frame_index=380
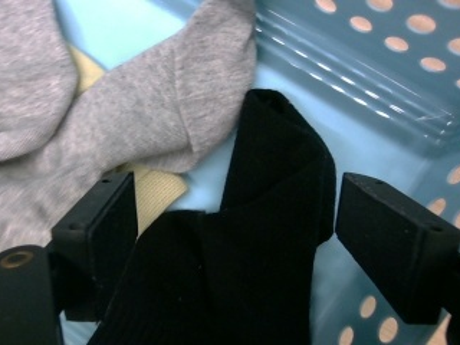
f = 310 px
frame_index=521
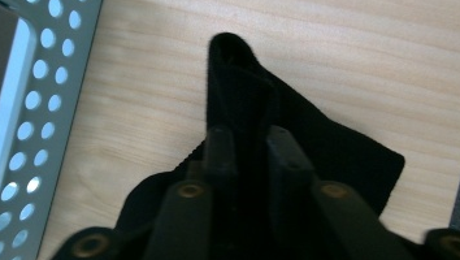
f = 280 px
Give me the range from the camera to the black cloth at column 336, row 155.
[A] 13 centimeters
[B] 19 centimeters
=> A
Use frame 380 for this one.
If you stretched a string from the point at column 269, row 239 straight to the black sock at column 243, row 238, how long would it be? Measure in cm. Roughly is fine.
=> 1 centimeter
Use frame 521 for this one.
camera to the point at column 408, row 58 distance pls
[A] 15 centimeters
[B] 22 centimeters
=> A
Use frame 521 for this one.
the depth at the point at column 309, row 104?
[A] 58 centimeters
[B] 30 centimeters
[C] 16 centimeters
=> C
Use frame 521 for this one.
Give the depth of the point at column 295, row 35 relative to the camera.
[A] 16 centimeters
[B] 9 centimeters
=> A
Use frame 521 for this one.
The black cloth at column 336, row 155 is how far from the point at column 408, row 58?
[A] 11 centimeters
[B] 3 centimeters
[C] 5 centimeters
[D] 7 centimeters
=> D
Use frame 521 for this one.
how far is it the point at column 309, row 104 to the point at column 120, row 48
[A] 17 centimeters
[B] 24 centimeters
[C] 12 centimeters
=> C
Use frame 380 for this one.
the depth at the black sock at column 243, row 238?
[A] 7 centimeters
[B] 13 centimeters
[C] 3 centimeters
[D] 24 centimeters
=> B
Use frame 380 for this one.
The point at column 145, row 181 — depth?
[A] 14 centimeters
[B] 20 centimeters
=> A
